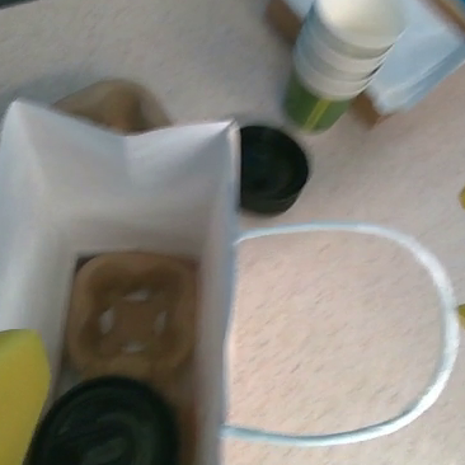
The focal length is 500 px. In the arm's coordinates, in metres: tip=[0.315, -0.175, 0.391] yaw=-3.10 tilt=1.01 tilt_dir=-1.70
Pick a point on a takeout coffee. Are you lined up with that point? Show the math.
Takeout coffee: pixel (104, 437)
Going straight down, the gripper lands at: (177, 422)
Offset right in the image ≈ -0.043 m
Offset up in the image ≈ -0.009 m
Image right, in the arm's axes = (cos(yaw), sin(yaw)) = (cos(-3.10), sin(-3.10)) = (-0.999, -0.042)
Image up, in the arm's axes = (-sin(yaw), cos(yaw)) = (0.042, -0.999)
Move = offset right × image right + offset up × image up = -0.043 × (-0.999, -0.042) + (-0.009) × (0.042, -0.999) = (0.043, 0.011) m
Goal = tip + move = (0.315, -0.175) + (0.043, 0.011) = (0.358, -0.164) m
Distance to move = √(0.043² + 0.011²) = 0.044 m
Lined up (within 0.02 m)? 0.044 ≥ 0.02, so no
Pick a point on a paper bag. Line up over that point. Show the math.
Paper bag: pixel (111, 177)
Going straight down, the gripper lands at: (177, 422)
Offset right in the image ≈ -0.057 m
Offset up in the image ≈ 0.120 m
Image right, in the arm's axes = (cos(yaw), sin(yaw)) = (cos(-3.10), sin(-3.10)) = (-0.999, -0.042)
Image up, in the arm's axes = (-sin(yaw), cos(yaw)) = (0.042, -0.999)
Move = offset right × image right + offset up × image up = -0.057 × (-0.999, -0.042) + 0.120 × (0.042, -0.999) = (0.062, -0.117) m
Goal = tip + move = (0.315, -0.175) + (0.062, -0.117) = (0.377, -0.292) m
Distance to move = √(0.062² + (-0.117)²) = 0.132 m
Lined up to begin with (within 0.02 m)? 0.132 ≥ 0.02, so no
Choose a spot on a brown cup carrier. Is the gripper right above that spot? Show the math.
Brown cup carrier: pixel (130, 327)
Going straight down, the gripper lands at: (177, 422)
Offset right in the image ≈ -0.042 m
Offset up in the image ≈ 0.080 m
Image right, in the arm's axes = (cos(yaw), sin(yaw)) = (cos(-3.10), sin(-3.10)) = (-0.999, -0.042)
Image up, in the arm's axes = (-sin(yaw), cos(yaw)) = (0.042, -0.999)
Move = offset right × image right + offset up × image up = -0.042 × (-0.999, -0.042) + 0.080 × (0.042, -0.999) = (0.045, -0.078) m
Goal = tip + move = (0.315, -0.175) + (0.045, -0.078) = (0.360, -0.253) m
Distance to move = √(0.045² + (-0.078)²) = 0.090 m
Lined up (within 0.02 m)? 0.090 ≥ 0.02, so no
